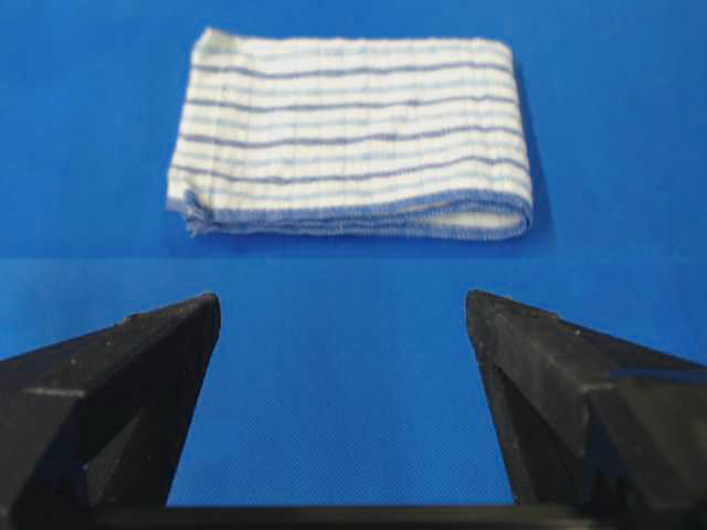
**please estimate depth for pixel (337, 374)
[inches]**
11.8 in.

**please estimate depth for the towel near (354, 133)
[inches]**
14.7 in.

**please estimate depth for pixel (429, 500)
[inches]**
10.6 in.

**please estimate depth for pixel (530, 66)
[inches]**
16.3 in.

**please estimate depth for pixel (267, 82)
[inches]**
15.7 in.

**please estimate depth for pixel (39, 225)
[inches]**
13.9 in.

